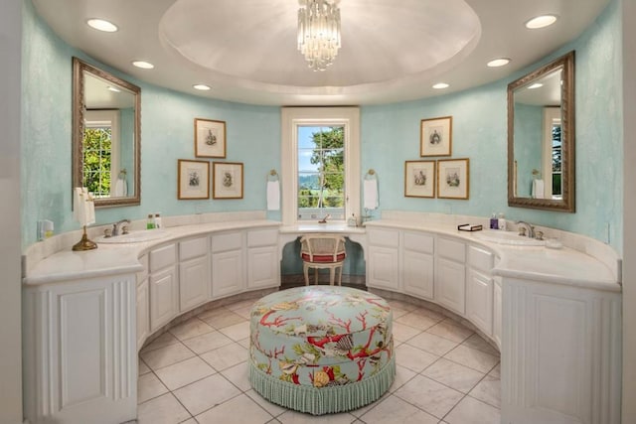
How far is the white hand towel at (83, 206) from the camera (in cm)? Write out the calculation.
Edges: (82, 186), (85, 226)
Physical size ~ 27.6 cm
Size in the image = sqrt((85 - 82)**2 + (226 - 186)**2) = 40 px
Focal length ~ 360 px
Depth = focal length * physical size / size in the image = 360 * 27.6 / 40 = 248.4 cm
